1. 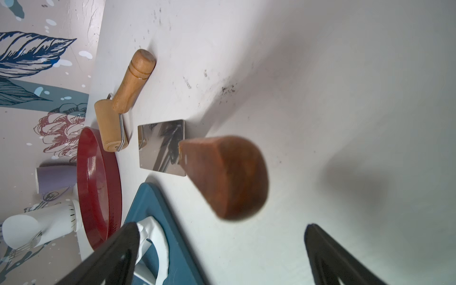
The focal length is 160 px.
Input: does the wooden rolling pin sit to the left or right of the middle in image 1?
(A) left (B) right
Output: A
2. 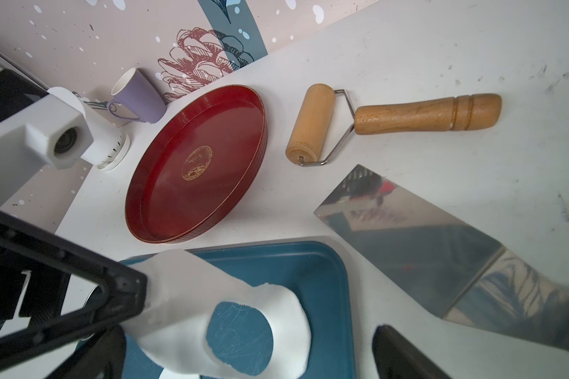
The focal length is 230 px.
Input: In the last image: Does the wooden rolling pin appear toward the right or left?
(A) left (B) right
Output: B
